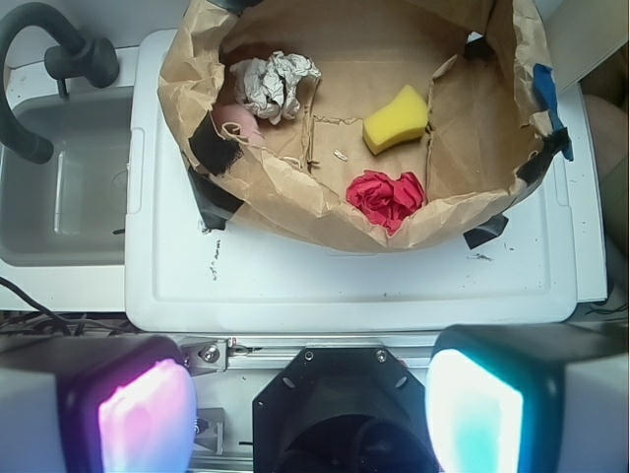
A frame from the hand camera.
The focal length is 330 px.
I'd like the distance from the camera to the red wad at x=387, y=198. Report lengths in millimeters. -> 254 millimeters
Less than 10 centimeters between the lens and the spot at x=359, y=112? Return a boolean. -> false
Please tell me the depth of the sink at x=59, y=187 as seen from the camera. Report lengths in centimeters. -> 32.7 centimeters
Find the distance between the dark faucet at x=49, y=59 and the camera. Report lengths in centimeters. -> 28.7 centimeters
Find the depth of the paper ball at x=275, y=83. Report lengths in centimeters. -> 25.8 centimeters
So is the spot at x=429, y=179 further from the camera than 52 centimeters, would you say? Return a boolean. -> false
